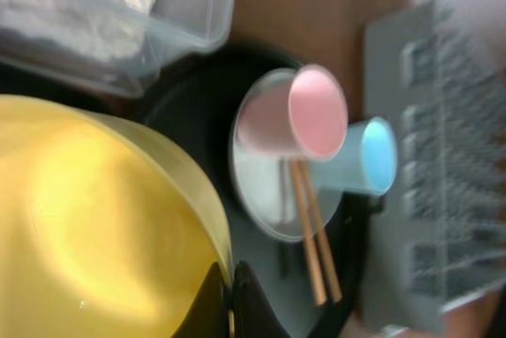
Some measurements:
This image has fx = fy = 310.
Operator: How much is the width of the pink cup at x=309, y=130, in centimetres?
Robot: Roughly 9.3 cm.
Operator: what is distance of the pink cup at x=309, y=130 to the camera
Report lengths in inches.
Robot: 11.0 in or so.
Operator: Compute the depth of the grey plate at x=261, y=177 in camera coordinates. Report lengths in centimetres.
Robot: I'd estimate 32.9 cm.
